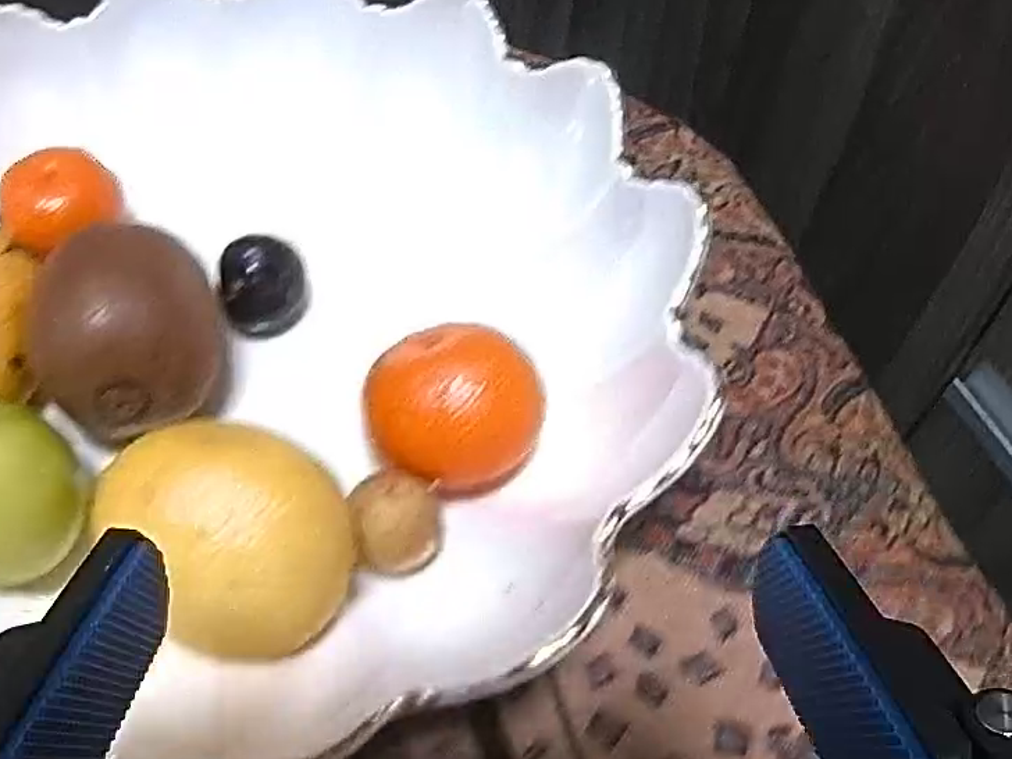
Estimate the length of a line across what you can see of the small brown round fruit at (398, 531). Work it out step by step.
True size ~ 2.7 cm
Edges: (387, 469), (407, 575)
Size in the image = sqrt((407 - 387)**2 + (575 - 469)**2) = 108 px
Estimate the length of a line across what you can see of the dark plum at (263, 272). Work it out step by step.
True size ~ 3.2 cm
Edges: (263, 235), (263, 338)
Size in the image = 338 - 235 = 103 px
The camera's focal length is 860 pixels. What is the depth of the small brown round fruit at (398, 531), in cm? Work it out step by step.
Depth = focal length * true size / size in the image = 860 * 2.7 / 108 = 21.5 cm
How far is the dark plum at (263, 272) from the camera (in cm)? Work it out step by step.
Depth = focal length * true size / size in the image = 860 * 3.2 / 103 = 26.7 cm
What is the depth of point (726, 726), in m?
0.19
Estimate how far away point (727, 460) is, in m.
0.25
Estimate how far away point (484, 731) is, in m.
0.19
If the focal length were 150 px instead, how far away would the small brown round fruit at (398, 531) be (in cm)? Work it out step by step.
Depth = focal length * true size / size in the image = 150 * 2.7 / 108 = 3.8 cm
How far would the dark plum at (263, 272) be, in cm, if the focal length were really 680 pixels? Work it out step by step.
Depth = focal length * true size / size in the image = 680 * 3.2 / 103 = 21.1 cm
